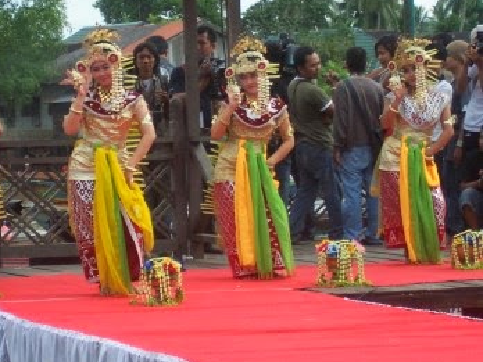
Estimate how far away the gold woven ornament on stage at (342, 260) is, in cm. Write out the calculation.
Opposite edges: (317, 262), (364, 262)
Physical span: about 28.8 cm
Span in pixels = 364 - 317 = 47 px
Focal length: about 1830 px
Depth = focal length * physical span / span in pixels = 1830 * 28.8 / 47 = 1121.4 cm
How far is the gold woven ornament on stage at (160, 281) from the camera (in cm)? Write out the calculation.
Opposite edges: (131, 299), (183, 299)
Physical span: about 29.8 cm
Span in pixels = 183 - 131 = 52 px
Depth = focal length * physical span / span in pixels = 1830 * 29.8 / 52 = 1048.7 cm
